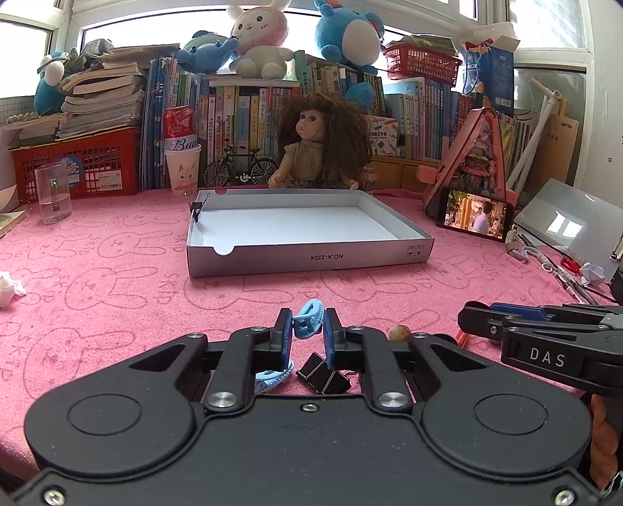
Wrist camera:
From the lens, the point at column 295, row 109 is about 547 millimeters away.
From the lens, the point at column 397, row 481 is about 36 millimeters away.
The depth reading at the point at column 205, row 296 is 260 millimeters.
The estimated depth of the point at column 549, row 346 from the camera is 93 millimeters.
